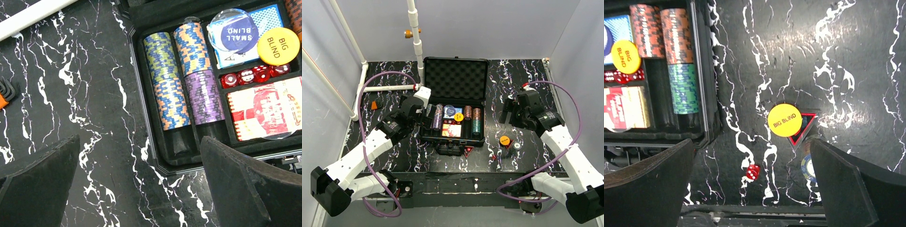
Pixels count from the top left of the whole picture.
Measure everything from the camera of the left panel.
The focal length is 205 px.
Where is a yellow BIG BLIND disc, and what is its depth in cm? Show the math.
Position in the image: (278, 46)
Opposite edges: (263, 61), (293, 31)
Apparent size = √((293 - 263)² + (61 - 31)²) = 42 px
Actual size ≈ 5.1 cm
Depth = focal length · actual size / apparent size = 205 · 5.1 / 42 = 24.9 cm
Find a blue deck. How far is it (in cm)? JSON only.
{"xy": [272, 18], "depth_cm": 26.7}
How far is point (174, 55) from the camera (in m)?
0.292
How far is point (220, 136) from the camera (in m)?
0.286
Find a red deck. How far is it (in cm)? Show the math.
Position in the image: (272, 106)
Opposite edges: (265, 84), (277, 135)
Apparent size = √((277 - 265)² + (135 - 84)²) = 52 px
Actual size ≈ 6.5 cm
Depth = focal length · actual size / apparent size = 205 · 6.5 / 52 = 25.6 cm
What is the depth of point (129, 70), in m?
0.335
